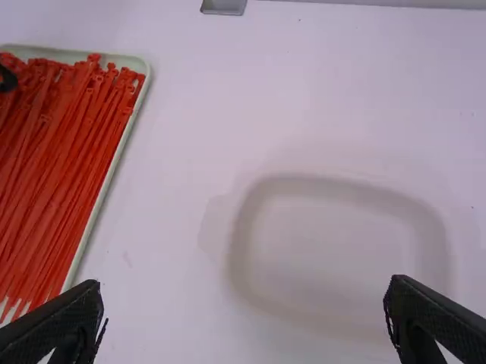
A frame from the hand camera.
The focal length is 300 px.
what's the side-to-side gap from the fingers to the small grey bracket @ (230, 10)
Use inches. For the fingers to line up with the small grey bracket @ (230, 10), the hand should shift 0.9 in to the left.
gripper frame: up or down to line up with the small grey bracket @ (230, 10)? To aim directly at the small grey bracket @ (230, 10), the end effector must shift, in its own frame, up.
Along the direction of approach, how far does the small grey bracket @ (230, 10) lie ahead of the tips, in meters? The forward offset of the small grey bracket @ (230, 10) from the gripper's fingertips along the tool axis is 0.414 m.
